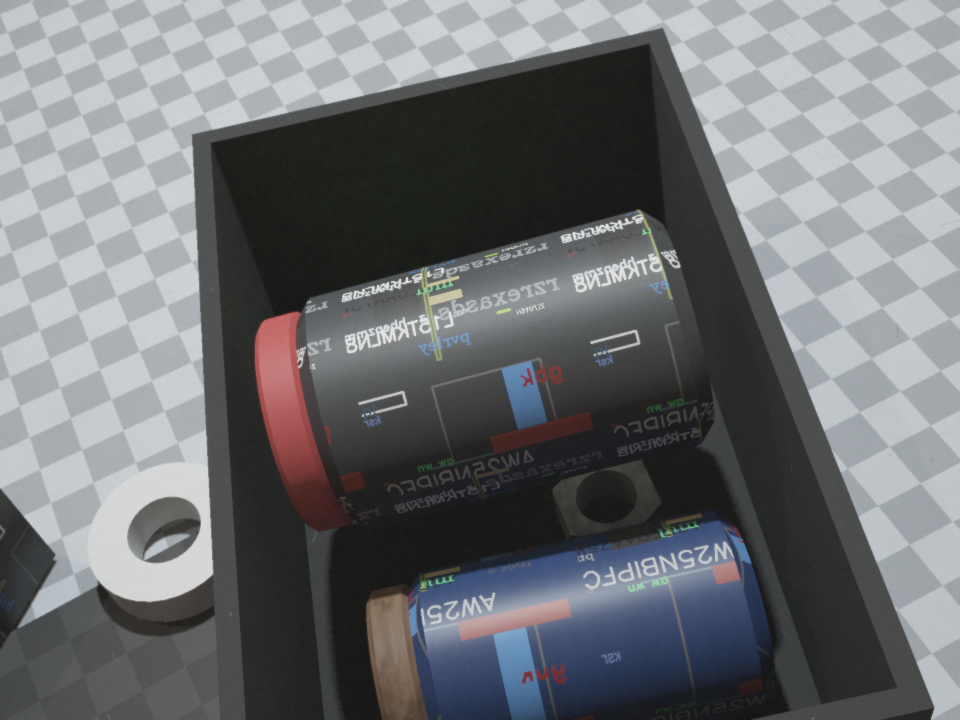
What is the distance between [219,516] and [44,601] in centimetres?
17.6

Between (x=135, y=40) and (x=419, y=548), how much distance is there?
404 millimetres

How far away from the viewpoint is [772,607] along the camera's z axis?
0.514 m

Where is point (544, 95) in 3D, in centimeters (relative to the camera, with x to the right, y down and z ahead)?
(2.7, -11.1, 55.5)

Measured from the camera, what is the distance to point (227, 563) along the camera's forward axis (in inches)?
16.70

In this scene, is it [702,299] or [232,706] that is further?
[702,299]

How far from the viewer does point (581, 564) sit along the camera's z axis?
45.7 centimetres

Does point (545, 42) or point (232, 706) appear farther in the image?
point (545, 42)

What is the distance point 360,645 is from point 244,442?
0.345ft

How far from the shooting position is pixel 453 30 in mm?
756

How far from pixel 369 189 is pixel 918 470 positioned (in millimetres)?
261

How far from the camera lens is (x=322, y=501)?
451 mm

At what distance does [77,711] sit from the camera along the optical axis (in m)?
0.533

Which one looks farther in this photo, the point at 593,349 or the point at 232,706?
the point at 593,349

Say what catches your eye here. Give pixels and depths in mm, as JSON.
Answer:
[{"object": "jar", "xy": [485, 375], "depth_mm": 433}]

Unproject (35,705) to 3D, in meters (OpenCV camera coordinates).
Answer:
(-0.180, 0.140, 0.537)

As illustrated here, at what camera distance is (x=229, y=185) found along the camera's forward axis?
1.853ft

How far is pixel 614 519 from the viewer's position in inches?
21.52
